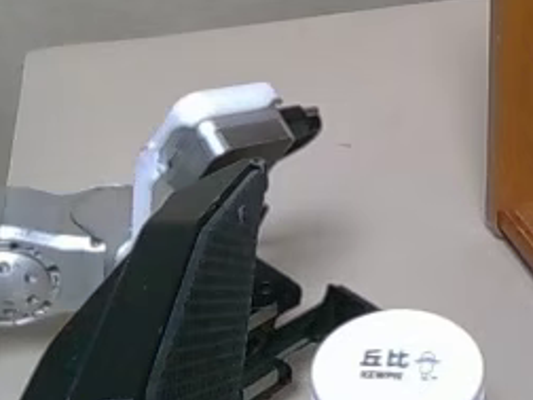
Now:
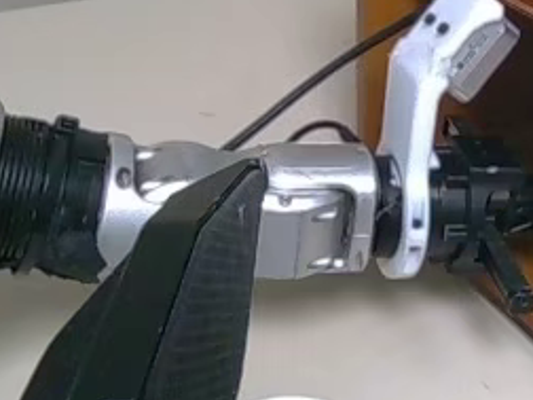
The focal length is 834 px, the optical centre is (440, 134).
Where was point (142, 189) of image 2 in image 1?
hidden
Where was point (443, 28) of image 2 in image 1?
moved
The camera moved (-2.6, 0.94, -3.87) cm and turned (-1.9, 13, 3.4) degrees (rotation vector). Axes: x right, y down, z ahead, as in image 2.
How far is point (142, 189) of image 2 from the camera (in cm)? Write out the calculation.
In image 1: hidden, so can't triangulate
Depth by eye ~ 31.2 cm
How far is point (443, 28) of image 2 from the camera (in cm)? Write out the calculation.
In image 1: it moved, so can't triangulate
Depth by eye ~ 34.3 cm
